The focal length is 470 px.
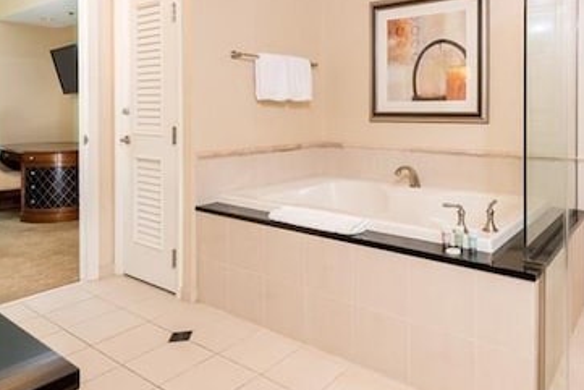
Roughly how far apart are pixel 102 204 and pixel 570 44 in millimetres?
2998

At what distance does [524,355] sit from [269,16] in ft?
8.22

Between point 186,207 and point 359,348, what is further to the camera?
point 186,207

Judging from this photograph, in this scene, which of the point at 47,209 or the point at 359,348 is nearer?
the point at 359,348

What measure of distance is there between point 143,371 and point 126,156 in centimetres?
152

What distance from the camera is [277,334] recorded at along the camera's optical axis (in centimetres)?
248

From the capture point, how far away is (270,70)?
306cm

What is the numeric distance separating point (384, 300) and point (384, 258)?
18 cm

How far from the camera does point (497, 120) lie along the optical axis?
8.84ft

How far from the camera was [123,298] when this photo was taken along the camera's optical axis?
3.04 metres

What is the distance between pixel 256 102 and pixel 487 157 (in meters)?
1.52

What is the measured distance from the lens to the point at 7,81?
6.33 metres

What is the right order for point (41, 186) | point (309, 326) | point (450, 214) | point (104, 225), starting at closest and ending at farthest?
point (309, 326) → point (450, 214) → point (104, 225) → point (41, 186)

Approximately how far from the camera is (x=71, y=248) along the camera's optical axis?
427 centimetres

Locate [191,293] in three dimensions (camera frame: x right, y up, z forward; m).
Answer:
(-0.56, -0.56, 2.94)

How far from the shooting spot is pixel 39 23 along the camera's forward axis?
249 inches

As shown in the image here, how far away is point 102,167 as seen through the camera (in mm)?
3302

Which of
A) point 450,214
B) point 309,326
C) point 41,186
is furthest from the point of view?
point 41,186

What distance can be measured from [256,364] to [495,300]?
1.10 m

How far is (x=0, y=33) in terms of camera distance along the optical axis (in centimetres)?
617

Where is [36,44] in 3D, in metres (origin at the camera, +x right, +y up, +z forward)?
(-3.24, 1.97, 6.51)

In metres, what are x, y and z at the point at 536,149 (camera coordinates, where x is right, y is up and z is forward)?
(0.92, 0.17, 1.66)

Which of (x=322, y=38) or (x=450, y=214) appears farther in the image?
(x=322, y=38)
